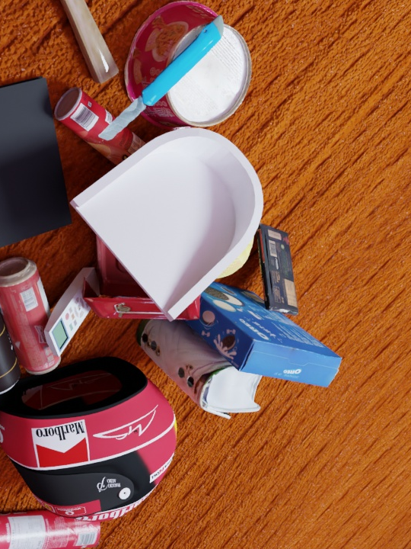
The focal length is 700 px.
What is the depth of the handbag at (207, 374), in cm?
110.3
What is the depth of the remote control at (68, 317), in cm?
100.7
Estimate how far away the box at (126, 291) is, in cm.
100.3
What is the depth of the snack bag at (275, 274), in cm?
116.8
